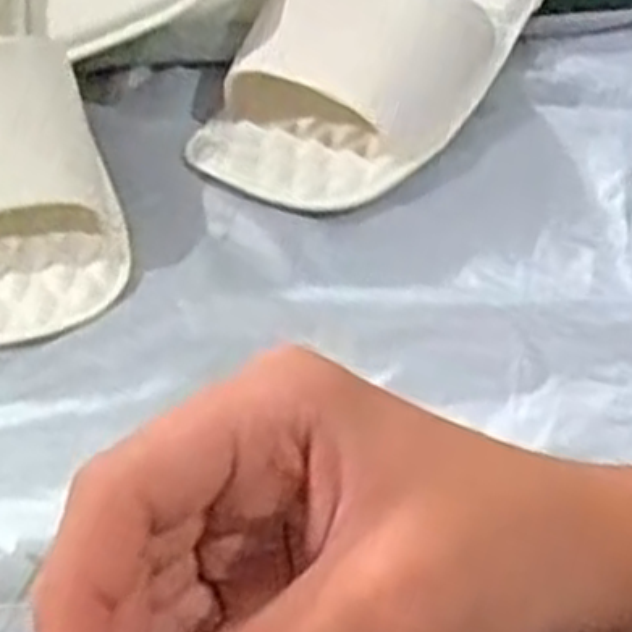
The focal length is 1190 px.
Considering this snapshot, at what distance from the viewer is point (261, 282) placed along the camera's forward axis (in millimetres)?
456

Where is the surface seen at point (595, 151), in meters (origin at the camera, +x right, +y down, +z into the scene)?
(0.119, -0.070, 0.497)

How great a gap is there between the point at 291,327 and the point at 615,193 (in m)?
0.146

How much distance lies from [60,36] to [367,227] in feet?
0.526

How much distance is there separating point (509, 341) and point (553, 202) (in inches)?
3.28

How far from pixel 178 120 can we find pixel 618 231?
0.206 meters

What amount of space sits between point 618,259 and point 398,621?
0.243 meters

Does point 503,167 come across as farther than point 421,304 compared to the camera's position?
Yes

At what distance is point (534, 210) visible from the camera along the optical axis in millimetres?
474

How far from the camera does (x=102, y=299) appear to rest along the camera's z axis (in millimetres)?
456

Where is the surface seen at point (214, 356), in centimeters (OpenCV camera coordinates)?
(-3.7, 1.5, 43.4)

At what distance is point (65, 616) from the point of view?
0.785 ft

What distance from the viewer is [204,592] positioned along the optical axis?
0.293 meters

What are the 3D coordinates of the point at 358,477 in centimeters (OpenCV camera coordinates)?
(0.9, 3.5, 25.8)

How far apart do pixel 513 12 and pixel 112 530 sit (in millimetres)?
381

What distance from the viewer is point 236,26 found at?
1.857ft

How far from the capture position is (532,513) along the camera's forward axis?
0.868 ft

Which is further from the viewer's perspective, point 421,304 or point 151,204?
point 151,204

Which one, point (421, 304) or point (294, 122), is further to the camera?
point (294, 122)

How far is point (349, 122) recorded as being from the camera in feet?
1.642

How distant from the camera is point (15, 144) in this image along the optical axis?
47.7 centimetres
